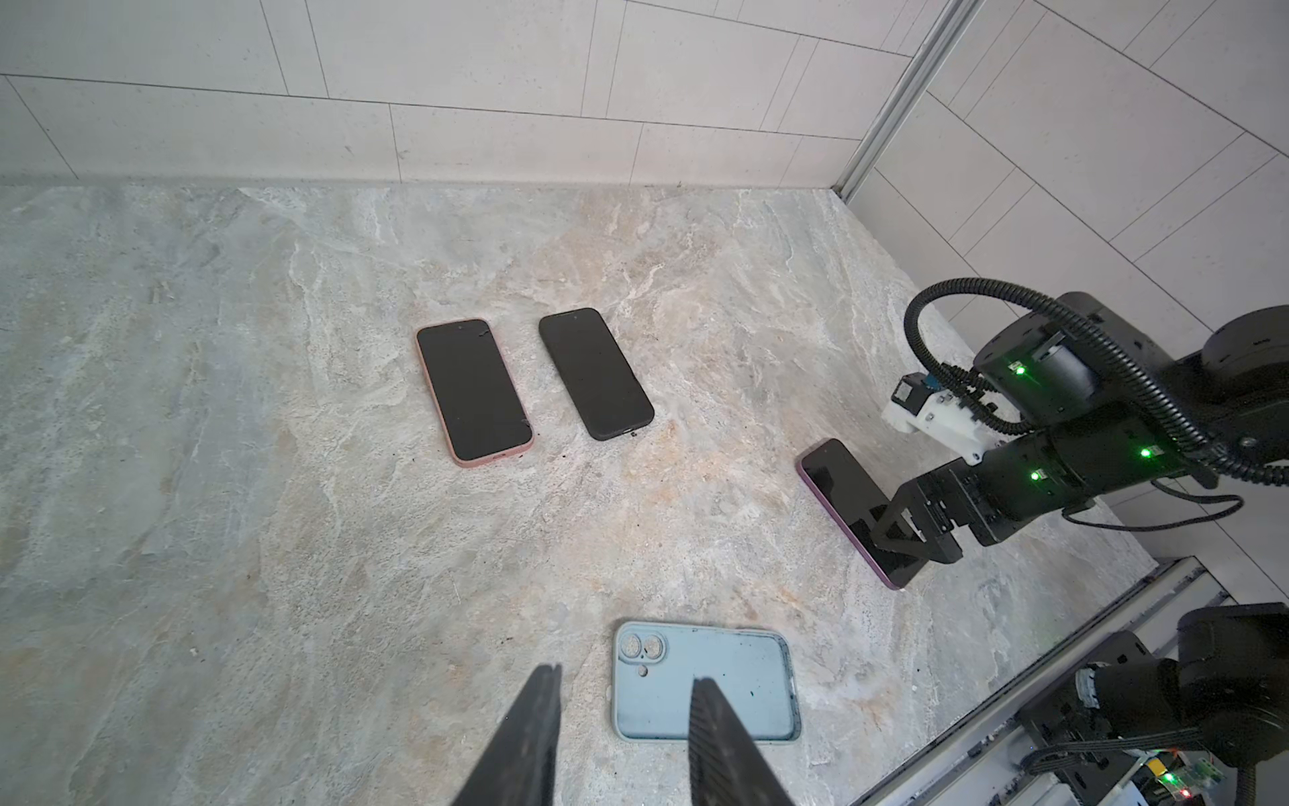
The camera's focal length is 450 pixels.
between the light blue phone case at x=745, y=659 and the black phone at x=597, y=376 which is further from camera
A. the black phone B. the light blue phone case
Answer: A
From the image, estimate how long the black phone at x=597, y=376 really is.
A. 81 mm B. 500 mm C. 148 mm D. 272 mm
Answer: C
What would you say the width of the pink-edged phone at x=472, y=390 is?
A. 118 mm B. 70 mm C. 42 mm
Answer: B
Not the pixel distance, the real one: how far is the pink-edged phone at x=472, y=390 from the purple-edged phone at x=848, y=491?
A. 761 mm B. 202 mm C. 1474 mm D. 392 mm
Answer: D
